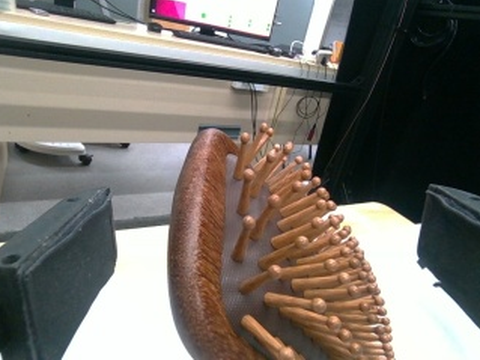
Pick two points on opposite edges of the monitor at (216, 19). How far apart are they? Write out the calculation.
Physical span: about 53.0 cm
Opposite edges: (164, 19), (273, 19)
Apparent span = 273 - 164 = 109 px
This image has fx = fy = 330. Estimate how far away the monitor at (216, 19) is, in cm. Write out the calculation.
Distance from the camera = focal length * physical span / apparent span = 330 * 53.0 / 109 = 160.5 cm
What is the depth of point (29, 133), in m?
1.155
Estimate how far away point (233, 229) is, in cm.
8.5
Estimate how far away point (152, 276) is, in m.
0.307
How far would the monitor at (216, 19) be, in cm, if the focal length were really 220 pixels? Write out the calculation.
Distance from the camera = focal length * physical span / apparent span = 220 * 53.0 / 109 = 107.0 cm
